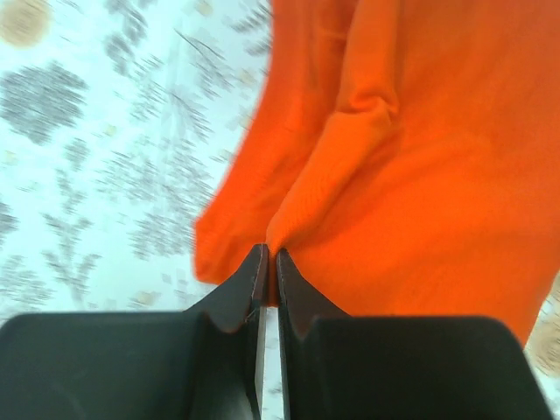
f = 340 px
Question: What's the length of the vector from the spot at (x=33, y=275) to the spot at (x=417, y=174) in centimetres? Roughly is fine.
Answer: 26 centimeters

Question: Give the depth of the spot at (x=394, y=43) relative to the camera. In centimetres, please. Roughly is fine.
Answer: 21 centimeters

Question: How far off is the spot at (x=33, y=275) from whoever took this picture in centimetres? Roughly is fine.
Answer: 23 centimeters

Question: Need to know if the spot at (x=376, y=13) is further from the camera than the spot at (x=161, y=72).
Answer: no

